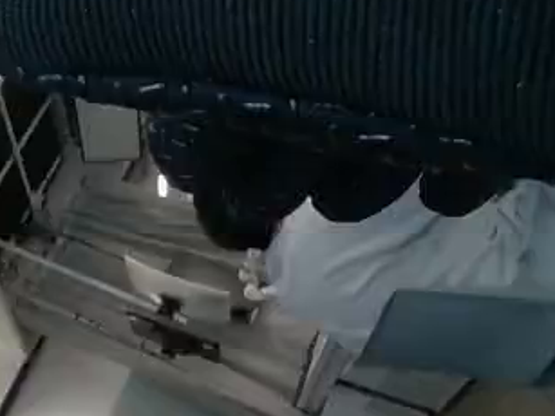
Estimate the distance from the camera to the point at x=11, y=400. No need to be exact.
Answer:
14 ft.
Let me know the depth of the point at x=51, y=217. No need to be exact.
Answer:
16 ft.
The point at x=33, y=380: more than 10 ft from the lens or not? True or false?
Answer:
True.
